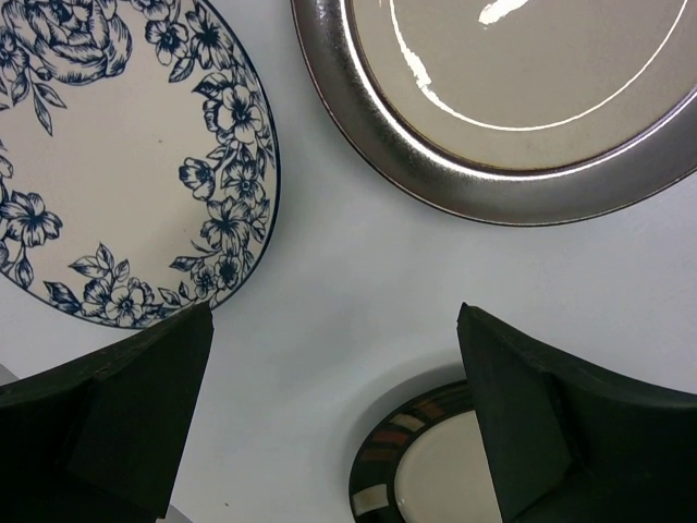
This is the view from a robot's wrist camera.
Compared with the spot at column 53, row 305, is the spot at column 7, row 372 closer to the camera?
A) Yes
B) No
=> B
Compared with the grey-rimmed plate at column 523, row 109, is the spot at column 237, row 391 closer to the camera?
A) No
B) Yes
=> A
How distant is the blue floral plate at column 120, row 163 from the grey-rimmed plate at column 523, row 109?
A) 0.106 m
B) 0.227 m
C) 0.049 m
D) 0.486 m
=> B
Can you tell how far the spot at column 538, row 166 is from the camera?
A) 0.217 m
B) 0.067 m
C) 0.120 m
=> A
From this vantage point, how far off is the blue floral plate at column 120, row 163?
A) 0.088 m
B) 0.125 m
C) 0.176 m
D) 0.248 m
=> D
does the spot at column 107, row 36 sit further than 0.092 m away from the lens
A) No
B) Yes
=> B
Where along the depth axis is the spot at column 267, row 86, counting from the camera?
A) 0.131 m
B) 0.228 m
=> B
